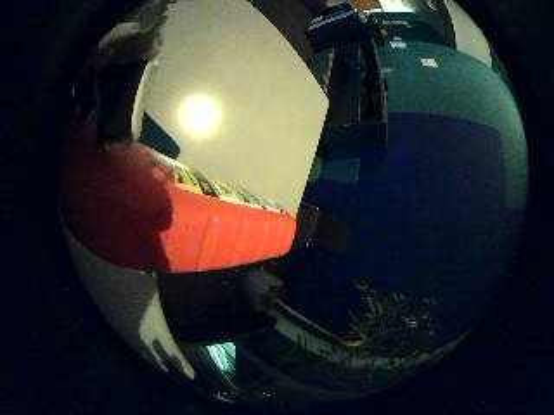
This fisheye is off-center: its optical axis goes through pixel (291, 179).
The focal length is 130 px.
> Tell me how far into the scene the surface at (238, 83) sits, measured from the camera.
approx. 29.8 cm
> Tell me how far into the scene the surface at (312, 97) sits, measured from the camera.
approx. 54.9 cm
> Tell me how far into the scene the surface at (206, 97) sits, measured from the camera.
approx. 24.7 cm
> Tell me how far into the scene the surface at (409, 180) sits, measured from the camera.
approx. 119.4 cm
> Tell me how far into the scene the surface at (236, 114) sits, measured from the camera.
approx. 31.0 cm
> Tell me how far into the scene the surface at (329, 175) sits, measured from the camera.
approx. 174.0 cm
